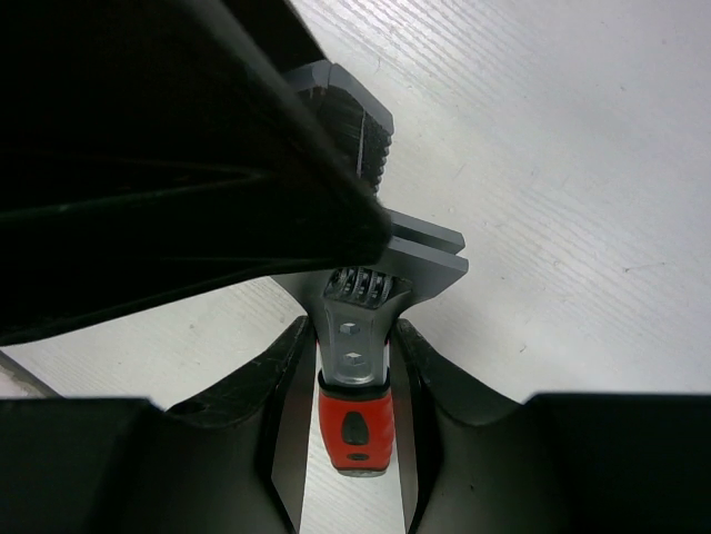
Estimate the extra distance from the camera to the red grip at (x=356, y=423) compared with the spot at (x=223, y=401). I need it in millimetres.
84 mm
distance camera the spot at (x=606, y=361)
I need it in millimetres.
236 mm
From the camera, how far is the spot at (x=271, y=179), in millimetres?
72 mm
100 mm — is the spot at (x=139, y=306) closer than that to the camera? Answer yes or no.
yes
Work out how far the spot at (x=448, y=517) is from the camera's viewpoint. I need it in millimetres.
62 mm
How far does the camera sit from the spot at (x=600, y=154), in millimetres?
216 mm
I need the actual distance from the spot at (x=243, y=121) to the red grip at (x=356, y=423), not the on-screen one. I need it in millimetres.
127 mm
